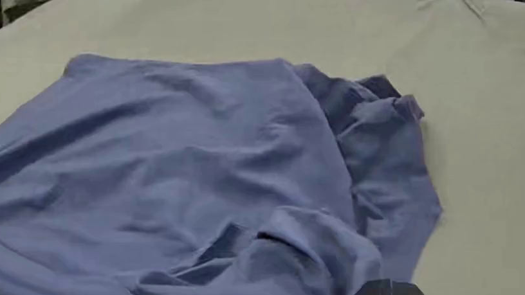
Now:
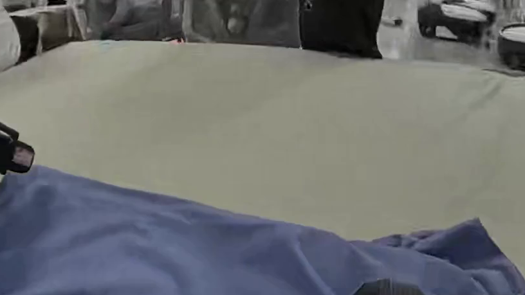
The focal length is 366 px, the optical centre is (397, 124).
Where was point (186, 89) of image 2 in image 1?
[169, 18]
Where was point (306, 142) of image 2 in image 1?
[270, 43]
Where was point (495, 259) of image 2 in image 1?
[400, 97]
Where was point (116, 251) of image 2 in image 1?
[135, 116]
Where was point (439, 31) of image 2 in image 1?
out of view
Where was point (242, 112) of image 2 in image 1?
[218, 29]
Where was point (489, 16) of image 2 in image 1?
out of view
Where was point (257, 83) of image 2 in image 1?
[229, 9]
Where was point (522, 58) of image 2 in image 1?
out of view
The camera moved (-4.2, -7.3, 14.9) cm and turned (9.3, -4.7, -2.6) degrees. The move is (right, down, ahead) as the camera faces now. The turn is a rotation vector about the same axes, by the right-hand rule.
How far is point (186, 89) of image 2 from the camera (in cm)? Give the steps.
Match in image 1: (169, 18)
Lens distortion: too large to triangulate
Estimated depth ≈ 63.5 cm
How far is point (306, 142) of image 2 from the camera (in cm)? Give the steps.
Match in image 1: (270, 43)
Lens distortion: too large to triangulate
Estimated depth ≈ 48.8 cm
